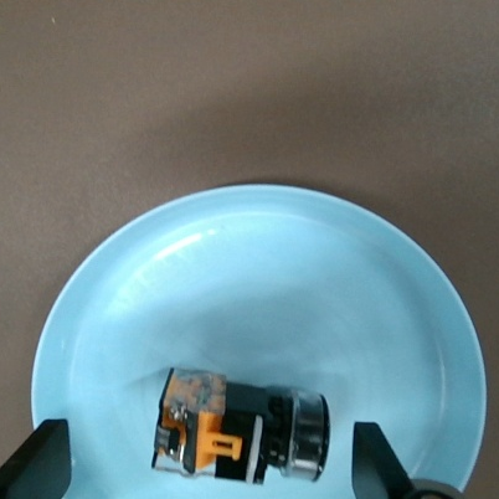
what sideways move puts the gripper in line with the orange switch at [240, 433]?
right by 0.4 in
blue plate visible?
yes
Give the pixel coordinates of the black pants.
This photo doesn't show any black pants.
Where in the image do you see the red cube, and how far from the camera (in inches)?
I don't see any red cube in this image.
